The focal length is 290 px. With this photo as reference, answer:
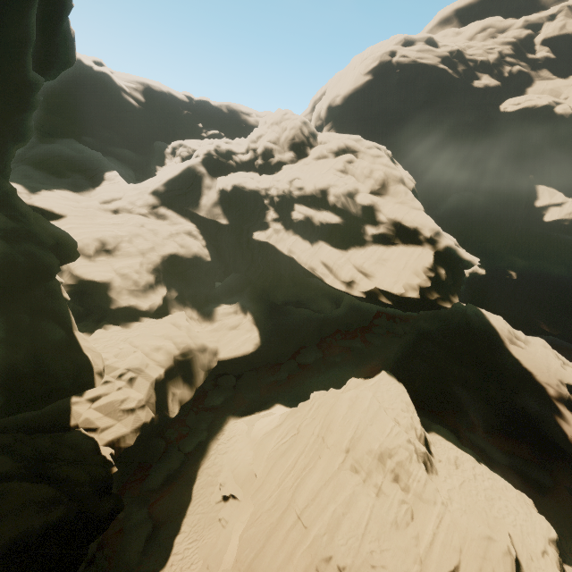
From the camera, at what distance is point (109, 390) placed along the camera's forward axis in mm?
18297

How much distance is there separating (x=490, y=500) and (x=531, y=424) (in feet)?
43.2

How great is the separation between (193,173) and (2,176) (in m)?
25.9

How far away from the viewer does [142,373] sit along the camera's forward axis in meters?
20.0

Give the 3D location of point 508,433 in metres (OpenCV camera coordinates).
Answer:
(20.86, 13.89, 26.86)

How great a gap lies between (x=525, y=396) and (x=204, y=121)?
70.2 meters

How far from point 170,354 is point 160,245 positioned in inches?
502

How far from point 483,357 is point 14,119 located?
3993 cm

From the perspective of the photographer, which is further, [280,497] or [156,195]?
[156,195]

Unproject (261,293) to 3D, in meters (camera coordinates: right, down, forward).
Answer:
(-2.93, 0.90, 34.06)

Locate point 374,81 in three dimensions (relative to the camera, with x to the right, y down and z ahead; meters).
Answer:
(20.60, -47.31, 66.25)

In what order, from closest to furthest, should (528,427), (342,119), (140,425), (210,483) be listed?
(140,425)
(210,483)
(528,427)
(342,119)

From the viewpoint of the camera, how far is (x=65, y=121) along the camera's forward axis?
136ft

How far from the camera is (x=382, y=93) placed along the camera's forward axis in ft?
219

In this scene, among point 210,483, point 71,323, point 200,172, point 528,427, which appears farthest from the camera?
point 200,172

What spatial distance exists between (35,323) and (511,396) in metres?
36.3

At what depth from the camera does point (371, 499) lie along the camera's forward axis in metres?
14.6

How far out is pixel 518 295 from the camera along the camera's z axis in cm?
5003

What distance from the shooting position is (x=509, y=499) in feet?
55.9

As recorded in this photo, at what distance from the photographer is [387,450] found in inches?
631

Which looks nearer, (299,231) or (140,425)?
(140,425)

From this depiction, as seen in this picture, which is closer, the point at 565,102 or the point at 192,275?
the point at 192,275

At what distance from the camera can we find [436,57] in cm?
6300
